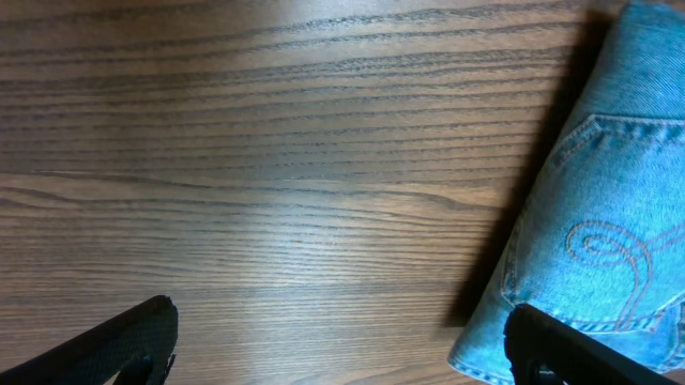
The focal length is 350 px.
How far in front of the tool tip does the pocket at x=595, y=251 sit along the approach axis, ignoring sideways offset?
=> Approximately 7.6 centimetres.
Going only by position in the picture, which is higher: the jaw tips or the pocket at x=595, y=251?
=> In the picture, the pocket at x=595, y=251 appears higher than the jaw tips.
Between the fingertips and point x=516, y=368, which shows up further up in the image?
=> In the image, the fingertips appear further up.
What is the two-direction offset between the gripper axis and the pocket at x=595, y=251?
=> It's 13.1 centimetres right and 3.3 centimetres down.
